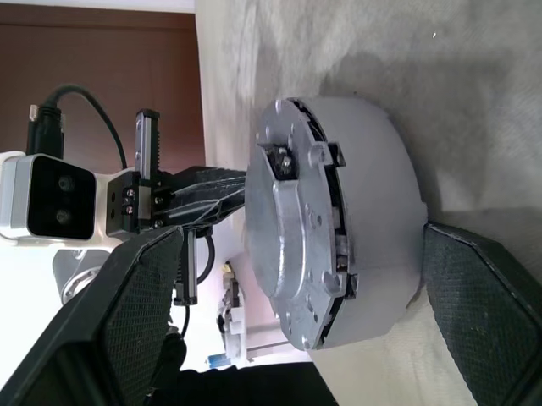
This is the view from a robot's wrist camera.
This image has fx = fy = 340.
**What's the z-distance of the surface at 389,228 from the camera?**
The distance between the lens and the surface at 389,228 is 87 millimetres.

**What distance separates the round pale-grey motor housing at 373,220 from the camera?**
The round pale-grey motor housing at 373,220 appears at a camera distance of 86 millimetres.

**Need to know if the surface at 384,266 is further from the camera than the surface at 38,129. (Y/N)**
N.

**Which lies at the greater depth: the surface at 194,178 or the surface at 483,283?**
Of the two, the surface at 194,178 and the surface at 483,283, the farther is the surface at 194,178.

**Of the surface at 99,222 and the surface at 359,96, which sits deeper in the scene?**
Of the surface at 99,222 and the surface at 359,96, the more remote from the camera is the surface at 99,222.

